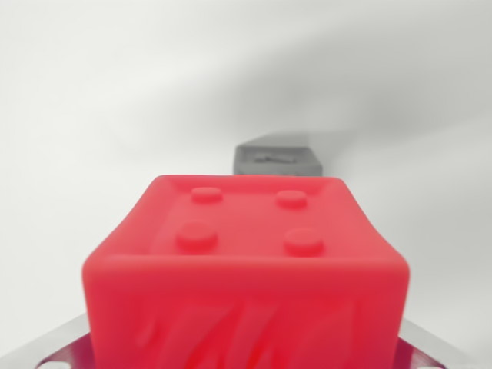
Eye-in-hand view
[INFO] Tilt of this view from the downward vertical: 17 deg
